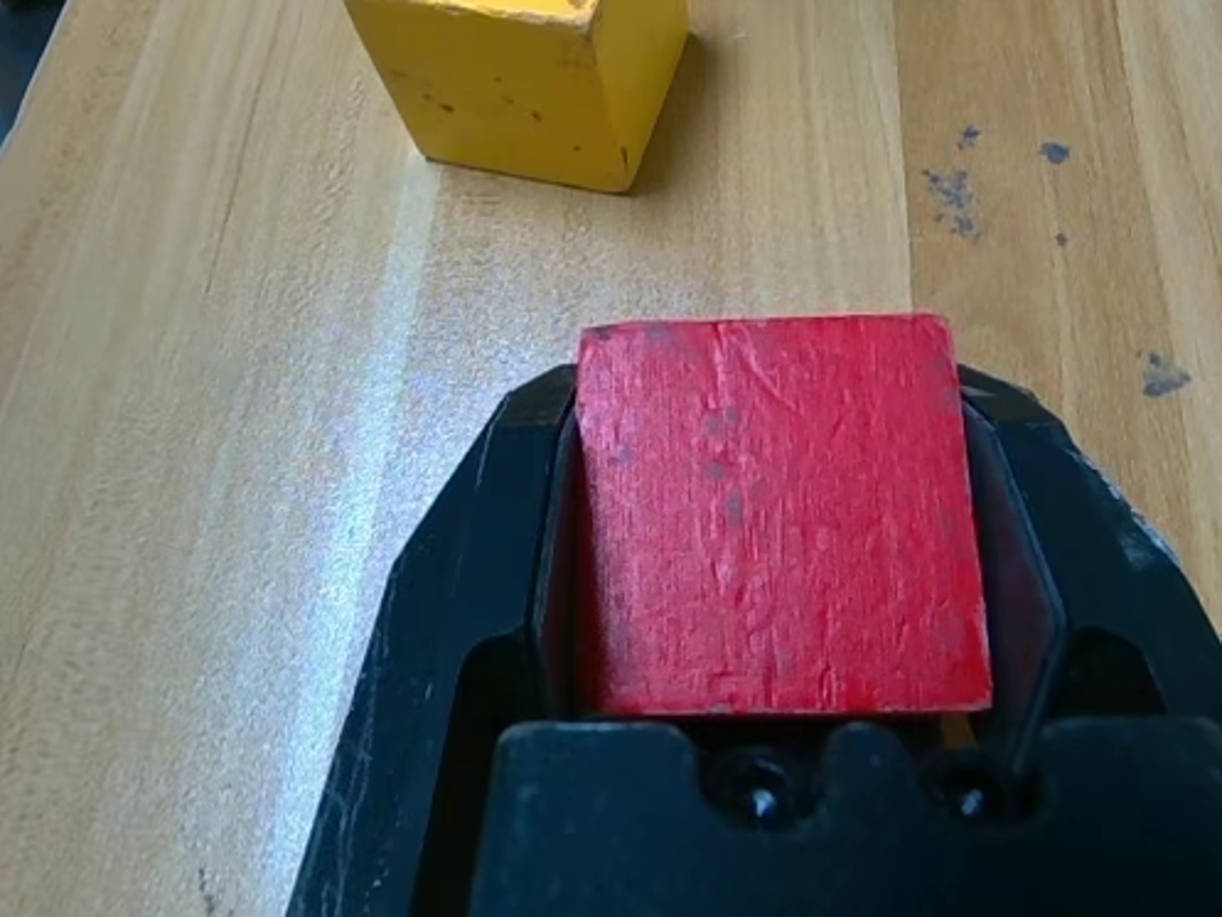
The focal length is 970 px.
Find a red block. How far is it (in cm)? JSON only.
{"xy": [780, 564], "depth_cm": 9.6}
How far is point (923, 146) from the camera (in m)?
0.166
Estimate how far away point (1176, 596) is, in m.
0.082
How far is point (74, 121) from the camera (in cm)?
19.1
